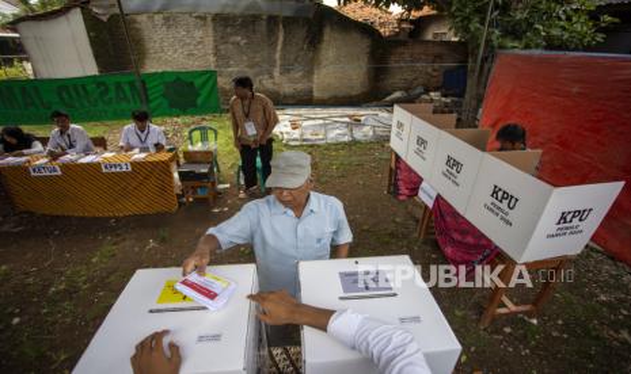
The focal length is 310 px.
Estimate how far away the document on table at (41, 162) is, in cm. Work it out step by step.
Edge pixels: (31, 164), (49, 160)
True span ≈ 30.1 cm
Apparent span = √((49 − 31)² + (164 − 160)²) = 18 px
Distance = focal length × true span / apparent span = 310 × 30.1 / 18 = 518.4 cm
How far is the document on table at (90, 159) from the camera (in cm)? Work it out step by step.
Edge pixels: (78, 160), (100, 157)
True span ≈ 37.2 cm
Apparent span = √((100 − 78)² + (160 − 157)²) = 22 px
Distance = focal length × true span / apparent span = 310 × 37.2 / 22 = 524.2 cm
